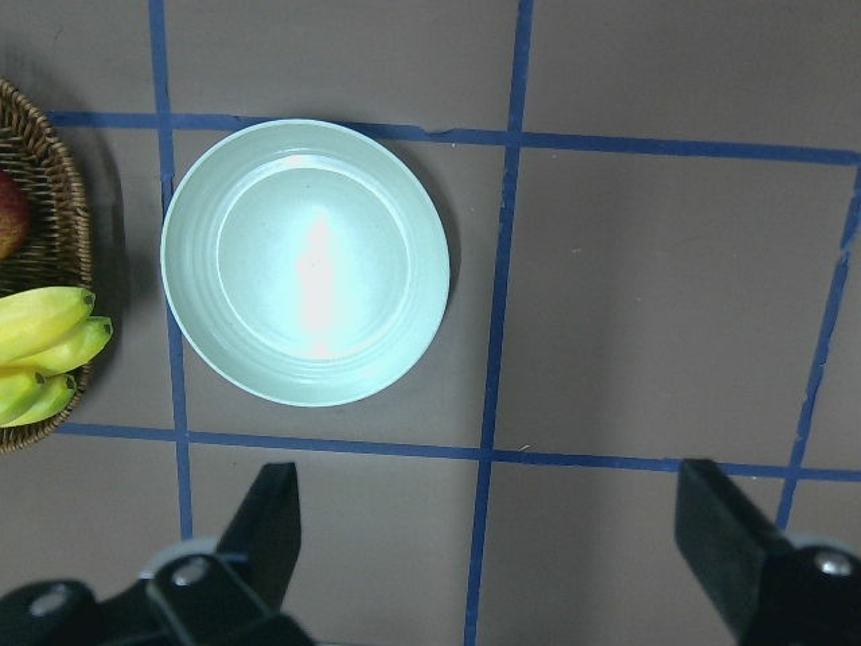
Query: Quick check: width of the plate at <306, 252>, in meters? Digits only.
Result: 0.197
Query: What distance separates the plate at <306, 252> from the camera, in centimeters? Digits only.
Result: 44.8
